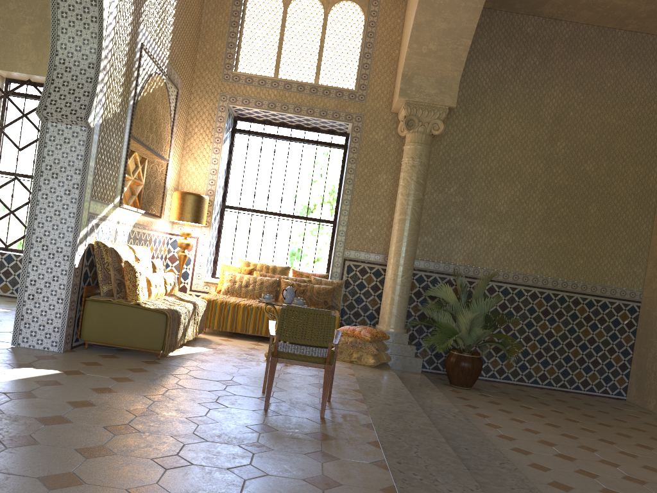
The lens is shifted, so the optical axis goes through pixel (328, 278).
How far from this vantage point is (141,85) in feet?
31.0

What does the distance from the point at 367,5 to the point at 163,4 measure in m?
5.04

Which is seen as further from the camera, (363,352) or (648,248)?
(648,248)

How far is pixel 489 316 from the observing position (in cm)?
1298

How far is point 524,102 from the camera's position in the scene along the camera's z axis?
1287 centimetres

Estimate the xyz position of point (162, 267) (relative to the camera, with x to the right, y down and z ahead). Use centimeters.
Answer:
(-303, -20, 1033)

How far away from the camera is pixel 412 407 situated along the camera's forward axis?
758 centimetres

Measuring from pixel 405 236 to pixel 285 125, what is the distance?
13.9 feet

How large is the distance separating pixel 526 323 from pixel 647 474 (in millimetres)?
5843

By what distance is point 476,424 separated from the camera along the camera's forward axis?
871 cm

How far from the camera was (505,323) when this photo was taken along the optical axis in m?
12.1

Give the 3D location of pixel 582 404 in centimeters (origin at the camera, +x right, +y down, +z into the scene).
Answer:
(530, 262, 1185)

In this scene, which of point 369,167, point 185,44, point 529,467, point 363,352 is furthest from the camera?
point 369,167

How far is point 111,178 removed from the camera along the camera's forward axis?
28.6 ft

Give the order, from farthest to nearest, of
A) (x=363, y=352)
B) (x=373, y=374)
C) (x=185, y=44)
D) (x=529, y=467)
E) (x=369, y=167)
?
(x=369, y=167) > (x=185, y=44) > (x=363, y=352) > (x=373, y=374) > (x=529, y=467)

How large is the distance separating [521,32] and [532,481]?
408 inches

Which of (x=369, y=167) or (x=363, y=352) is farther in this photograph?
(x=369, y=167)

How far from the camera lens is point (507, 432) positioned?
27.8ft

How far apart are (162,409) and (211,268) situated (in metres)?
7.91

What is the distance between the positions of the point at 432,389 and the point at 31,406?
21.9 feet

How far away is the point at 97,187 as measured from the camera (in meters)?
8.23

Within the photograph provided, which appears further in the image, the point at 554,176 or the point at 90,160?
the point at 554,176

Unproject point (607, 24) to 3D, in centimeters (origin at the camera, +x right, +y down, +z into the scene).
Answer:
(625, -570, 1274)
